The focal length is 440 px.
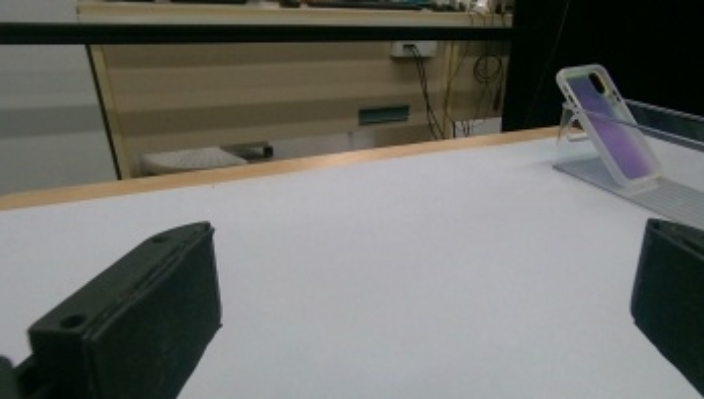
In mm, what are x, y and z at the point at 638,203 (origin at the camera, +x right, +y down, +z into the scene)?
(274, 4, 402)

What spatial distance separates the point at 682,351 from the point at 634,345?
18.6 centimetres

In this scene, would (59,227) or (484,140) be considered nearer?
(59,227)

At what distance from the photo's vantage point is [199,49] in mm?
1341

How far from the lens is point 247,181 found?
43.8 cm

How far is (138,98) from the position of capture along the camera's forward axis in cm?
133.2

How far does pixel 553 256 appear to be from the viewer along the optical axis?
1.031 ft

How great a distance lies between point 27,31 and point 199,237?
1.074 meters

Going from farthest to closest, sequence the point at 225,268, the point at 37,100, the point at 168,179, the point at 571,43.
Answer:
1. the point at 571,43
2. the point at 37,100
3. the point at 168,179
4. the point at 225,268

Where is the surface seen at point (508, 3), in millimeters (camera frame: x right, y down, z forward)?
(618, -773, 1701)

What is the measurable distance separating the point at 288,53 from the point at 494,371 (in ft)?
4.520

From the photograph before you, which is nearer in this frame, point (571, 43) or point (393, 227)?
point (393, 227)

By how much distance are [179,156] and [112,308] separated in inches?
77.12

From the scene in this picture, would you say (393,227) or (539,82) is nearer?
(393,227)

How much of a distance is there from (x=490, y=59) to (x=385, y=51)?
46.9 cm

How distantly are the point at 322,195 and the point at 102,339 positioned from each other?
0.353 metres

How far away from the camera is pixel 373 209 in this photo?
38.2cm

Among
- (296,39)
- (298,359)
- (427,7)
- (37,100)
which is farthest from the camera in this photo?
(427,7)

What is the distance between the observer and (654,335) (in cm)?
8.5

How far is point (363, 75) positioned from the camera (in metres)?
1.571

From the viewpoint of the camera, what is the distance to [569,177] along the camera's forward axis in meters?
0.464

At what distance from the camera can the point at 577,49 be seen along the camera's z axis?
1.366 metres

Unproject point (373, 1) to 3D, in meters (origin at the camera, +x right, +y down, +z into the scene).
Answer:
(0.090, -0.819, 1.821)
